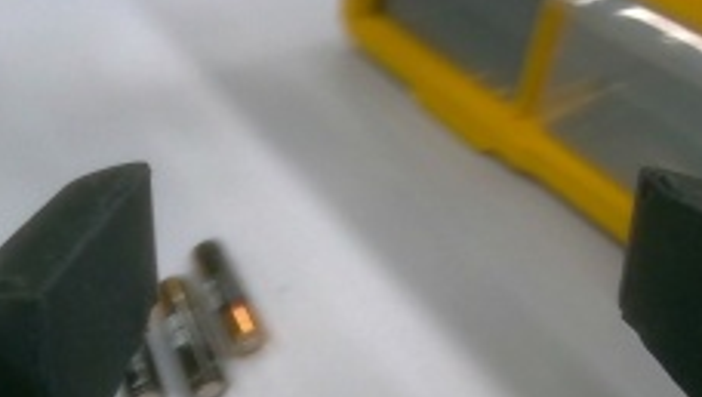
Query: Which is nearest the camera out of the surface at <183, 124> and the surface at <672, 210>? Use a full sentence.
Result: From the camera's viewpoint, the closer of the surface at <183, 124> and the surface at <672, 210> is the surface at <672, 210>.
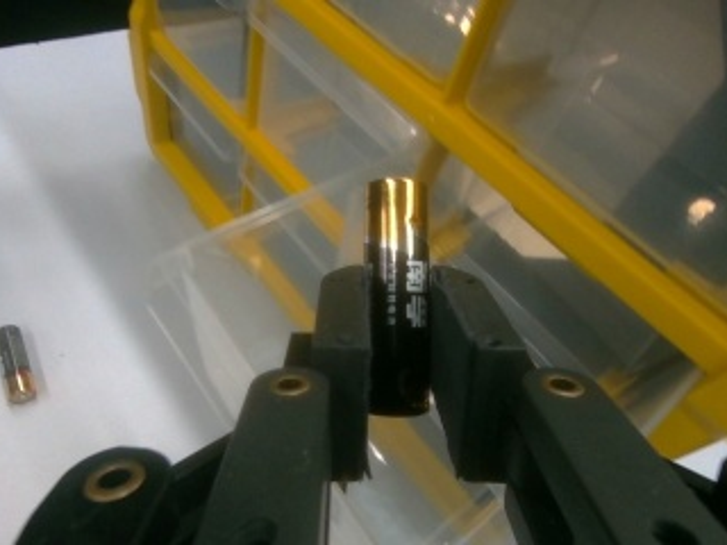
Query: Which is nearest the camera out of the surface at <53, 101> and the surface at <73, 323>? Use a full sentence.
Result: From the camera's viewpoint, the closer of the surface at <53, 101> and the surface at <73, 323> is the surface at <73, 323>.
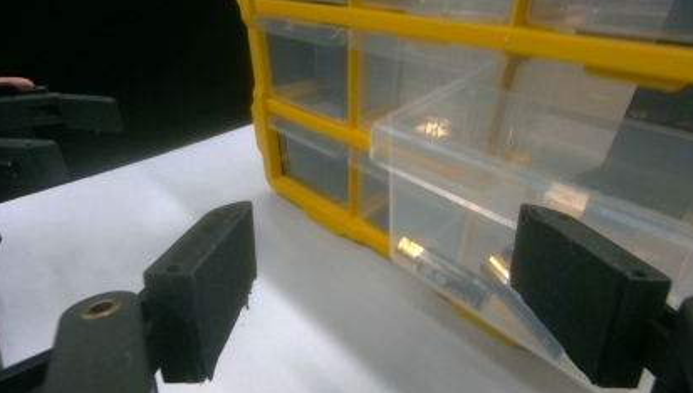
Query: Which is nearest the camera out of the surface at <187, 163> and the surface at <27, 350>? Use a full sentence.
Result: From the camera's viewpoint, the closer of the surface at <187, 163> and the surface at <27, 350> is the surface at <27, 350>.
